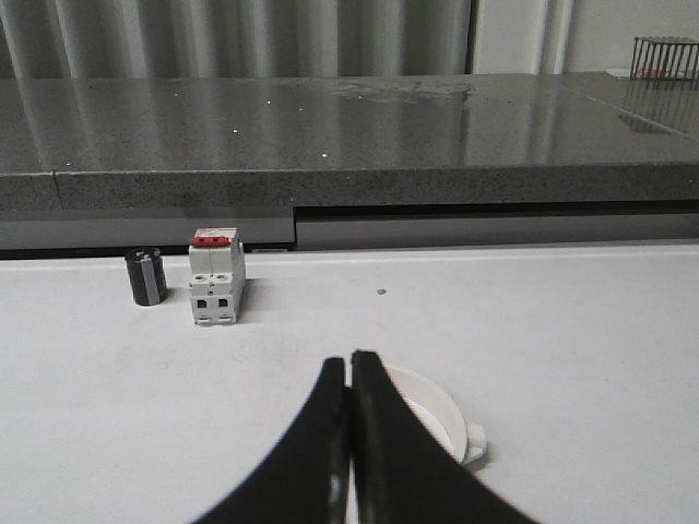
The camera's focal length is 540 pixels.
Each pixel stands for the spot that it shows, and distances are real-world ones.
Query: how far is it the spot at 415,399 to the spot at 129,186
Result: 354 mm
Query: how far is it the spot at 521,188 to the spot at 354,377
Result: 495 mm
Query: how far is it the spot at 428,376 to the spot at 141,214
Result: 344 mm
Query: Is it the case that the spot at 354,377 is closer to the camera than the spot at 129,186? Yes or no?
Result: yes
